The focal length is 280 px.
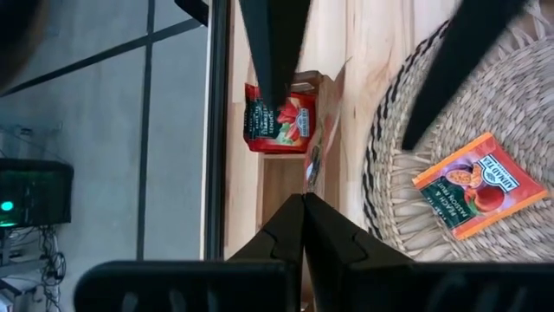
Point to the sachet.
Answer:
(322, 143)

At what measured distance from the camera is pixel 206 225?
1.259 feet

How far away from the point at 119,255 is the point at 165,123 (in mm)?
970

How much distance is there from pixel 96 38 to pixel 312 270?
9.432 feet

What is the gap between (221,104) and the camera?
1.302 ft

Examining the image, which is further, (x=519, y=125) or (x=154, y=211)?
(x=154, y=211)

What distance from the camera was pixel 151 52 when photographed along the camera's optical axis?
190.1cm

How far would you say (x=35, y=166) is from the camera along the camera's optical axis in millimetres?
2086

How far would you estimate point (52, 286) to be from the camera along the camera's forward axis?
7.531 ft

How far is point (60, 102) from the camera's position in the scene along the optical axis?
2.505m

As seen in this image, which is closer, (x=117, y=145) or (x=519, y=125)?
(x=519, y=125)

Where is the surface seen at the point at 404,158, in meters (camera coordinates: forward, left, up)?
(0.275, -0.124, 0.001)

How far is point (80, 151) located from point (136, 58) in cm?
92.7

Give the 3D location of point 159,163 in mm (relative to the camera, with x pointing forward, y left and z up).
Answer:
(1771, 752, -25)

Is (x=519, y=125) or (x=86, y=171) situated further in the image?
(x=86, y=171)

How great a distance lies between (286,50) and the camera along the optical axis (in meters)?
0.089

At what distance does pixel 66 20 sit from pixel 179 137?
2.032 metres

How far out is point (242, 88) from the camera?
39.0cm
